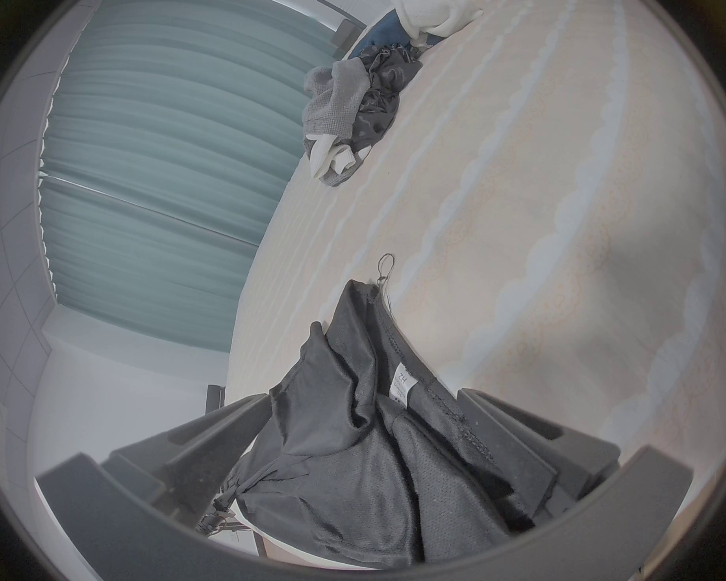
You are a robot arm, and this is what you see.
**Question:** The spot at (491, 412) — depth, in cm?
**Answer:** 6.3 cm.

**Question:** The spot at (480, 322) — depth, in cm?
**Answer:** 10.2 cm.

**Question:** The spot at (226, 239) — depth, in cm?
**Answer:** 147.5 cm.

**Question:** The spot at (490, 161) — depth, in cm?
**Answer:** 11.7 cm.

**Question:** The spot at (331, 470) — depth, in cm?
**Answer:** 12.7 cm.

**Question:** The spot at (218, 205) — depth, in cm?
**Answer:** 128.4 cm.

